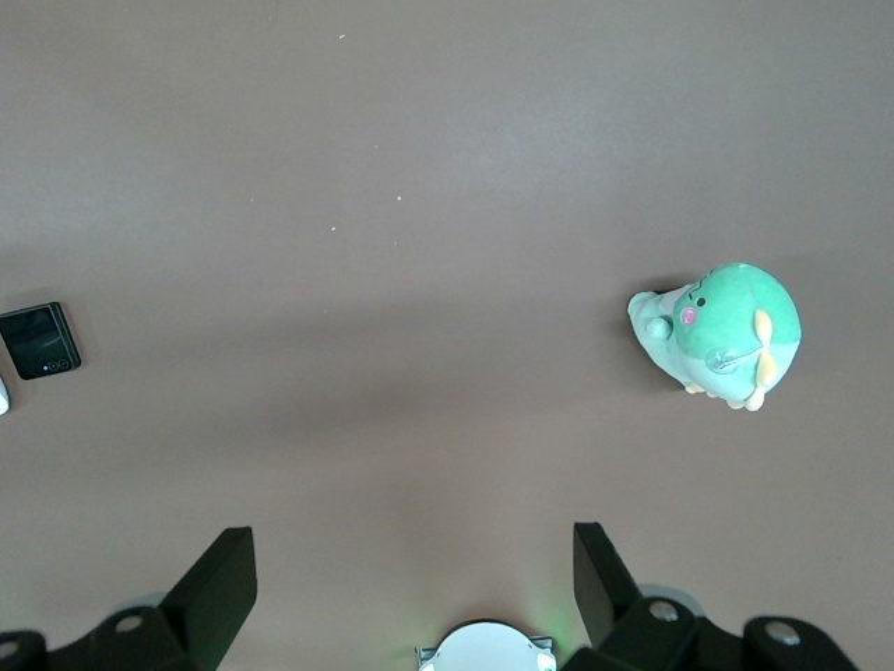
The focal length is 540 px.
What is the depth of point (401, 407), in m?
0.661
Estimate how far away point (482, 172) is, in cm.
59.7
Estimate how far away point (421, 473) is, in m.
0.680
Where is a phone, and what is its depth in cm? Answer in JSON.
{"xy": [35, 332], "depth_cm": 64.0}
